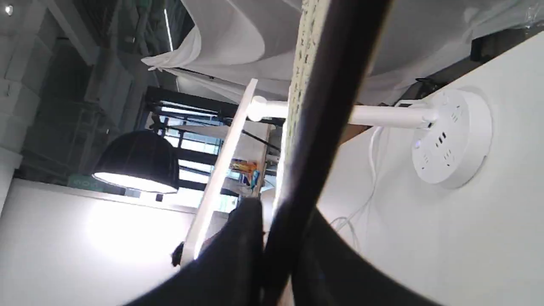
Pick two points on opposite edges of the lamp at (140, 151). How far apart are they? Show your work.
True size ≈ 54.1 cm
Endpoints: (133, 188), (145, 130)
Size in the image = √((145 − 133)² + (188 − 130)²) = 59 px
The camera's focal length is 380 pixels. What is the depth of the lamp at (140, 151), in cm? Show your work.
Distance = focal length × true size / size in the image = 380 × 54.1 / 59 = 348.4 cm
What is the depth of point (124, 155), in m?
3.468
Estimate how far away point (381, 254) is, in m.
0.745
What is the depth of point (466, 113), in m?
0.514
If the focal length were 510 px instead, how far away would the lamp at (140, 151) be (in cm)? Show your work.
Distance = focal length × true size / size in the image = 510 × 54.1 / 59 = 467.6 cm
